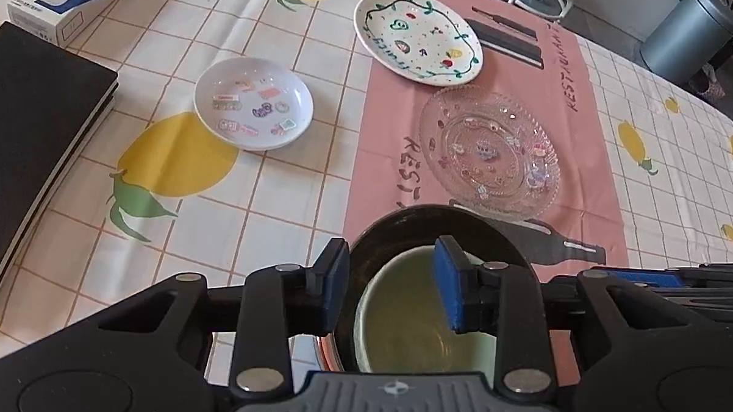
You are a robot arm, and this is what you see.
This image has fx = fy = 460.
[request] More than 2 inches wide: is that true of the small white plate at (252, 102)?
a) No
b) Yes
[reply] b
[request] Checking: how far is the small white plate at (252, 102) from my camera right now?
a) 80.8 inches
b) 24.6 inches
c) 44.6 inches
d) 13.6 inches
[reply] d
